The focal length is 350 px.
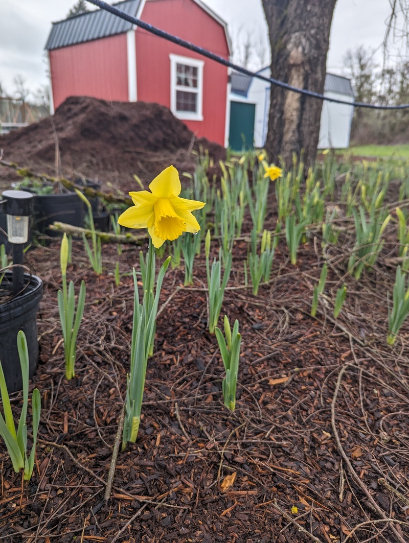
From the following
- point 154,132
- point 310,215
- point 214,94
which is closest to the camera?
point 310,215

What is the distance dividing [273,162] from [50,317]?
2956mm

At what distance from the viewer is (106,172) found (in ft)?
17.2

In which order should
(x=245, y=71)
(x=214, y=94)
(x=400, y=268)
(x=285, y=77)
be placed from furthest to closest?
(x=214, y=94) → (x=285, y=77) → (x=245, y=71) → (x=400, y=268)

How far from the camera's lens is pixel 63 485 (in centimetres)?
99

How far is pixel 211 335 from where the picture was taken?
5.50 feet

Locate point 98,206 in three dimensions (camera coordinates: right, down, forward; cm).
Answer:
(-107, -66, 357)

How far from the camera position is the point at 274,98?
378 centimetres

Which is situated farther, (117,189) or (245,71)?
(117,189)

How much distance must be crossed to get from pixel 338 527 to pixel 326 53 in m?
3.95

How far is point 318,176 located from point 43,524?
4.43m

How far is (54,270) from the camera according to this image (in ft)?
7.93

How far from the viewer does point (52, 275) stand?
2.31m

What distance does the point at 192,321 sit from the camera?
175 centimetres

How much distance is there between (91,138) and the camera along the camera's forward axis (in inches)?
231

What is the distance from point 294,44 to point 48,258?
10.1 feet

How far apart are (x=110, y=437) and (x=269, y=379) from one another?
2.17 ft

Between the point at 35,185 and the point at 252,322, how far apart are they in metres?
2.64

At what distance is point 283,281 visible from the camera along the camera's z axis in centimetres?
225

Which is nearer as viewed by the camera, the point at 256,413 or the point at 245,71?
the point at 256,413

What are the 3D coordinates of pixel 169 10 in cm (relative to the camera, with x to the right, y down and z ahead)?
(-88, -664, 905)

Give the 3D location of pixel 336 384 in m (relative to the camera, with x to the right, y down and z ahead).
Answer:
(0.54, 0.46, 1.45)
